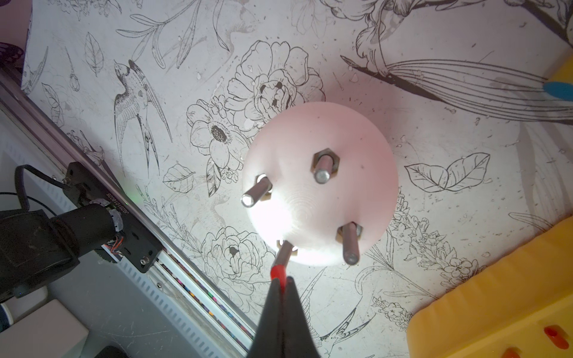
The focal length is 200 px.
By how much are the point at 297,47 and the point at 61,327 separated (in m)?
0.693

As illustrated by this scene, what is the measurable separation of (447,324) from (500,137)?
16.4cm

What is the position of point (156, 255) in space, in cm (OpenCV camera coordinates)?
(-19.8, 11.9, 32.0)

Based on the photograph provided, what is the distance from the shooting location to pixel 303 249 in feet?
0.395

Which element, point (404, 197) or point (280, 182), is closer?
point (280, 182)

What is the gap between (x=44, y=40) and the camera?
0.292 m

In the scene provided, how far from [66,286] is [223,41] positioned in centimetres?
58.2

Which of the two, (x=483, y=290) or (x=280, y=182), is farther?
(x=483, y=290)

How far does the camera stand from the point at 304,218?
113 mm

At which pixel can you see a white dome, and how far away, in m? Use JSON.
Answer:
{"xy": [319, 186], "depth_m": 0.110}

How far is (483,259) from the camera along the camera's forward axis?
0.200 meters

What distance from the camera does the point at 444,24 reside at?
166 mm

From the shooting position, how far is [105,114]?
0.960 feet

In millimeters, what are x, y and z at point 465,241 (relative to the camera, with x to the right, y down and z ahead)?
(183, 62, 201)

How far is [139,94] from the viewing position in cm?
26.7

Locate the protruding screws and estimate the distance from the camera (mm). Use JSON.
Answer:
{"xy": [287, 251], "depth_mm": 118}

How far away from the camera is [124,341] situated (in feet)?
1.389

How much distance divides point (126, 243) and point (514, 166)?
1.625 feet
